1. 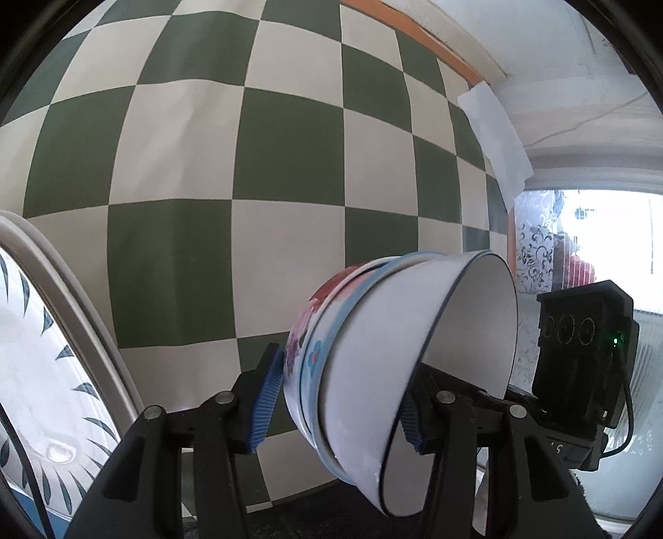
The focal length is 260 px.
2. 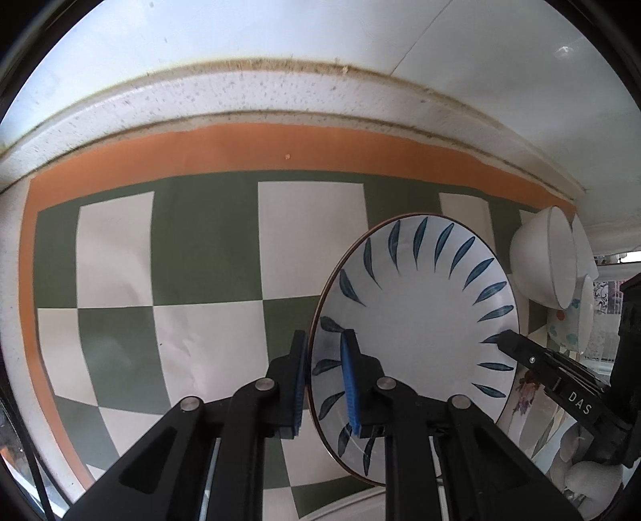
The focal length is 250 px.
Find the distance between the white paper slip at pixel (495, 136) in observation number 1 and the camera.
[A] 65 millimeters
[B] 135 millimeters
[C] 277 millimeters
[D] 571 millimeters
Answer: C
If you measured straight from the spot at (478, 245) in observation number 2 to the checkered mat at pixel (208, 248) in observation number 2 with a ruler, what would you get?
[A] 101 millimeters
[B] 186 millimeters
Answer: B
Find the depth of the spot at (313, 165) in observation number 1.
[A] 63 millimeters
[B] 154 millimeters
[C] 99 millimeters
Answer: B
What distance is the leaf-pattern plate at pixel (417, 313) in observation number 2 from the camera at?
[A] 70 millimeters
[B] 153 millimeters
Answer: B
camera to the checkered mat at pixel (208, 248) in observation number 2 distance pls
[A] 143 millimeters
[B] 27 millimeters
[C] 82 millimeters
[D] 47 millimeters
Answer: A
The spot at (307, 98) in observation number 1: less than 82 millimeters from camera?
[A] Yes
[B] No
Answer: B
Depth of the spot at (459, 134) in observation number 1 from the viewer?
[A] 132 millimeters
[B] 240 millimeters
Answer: B
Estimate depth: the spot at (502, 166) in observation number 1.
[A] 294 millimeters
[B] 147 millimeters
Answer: A
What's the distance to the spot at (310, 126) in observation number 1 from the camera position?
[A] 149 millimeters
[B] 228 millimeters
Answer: A
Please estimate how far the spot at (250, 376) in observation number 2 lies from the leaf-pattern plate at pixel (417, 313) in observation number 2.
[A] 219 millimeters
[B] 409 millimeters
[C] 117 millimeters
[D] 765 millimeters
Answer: C
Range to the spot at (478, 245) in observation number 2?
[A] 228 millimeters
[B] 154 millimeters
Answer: B
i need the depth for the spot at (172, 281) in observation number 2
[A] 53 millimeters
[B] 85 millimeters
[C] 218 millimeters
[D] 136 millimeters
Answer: D
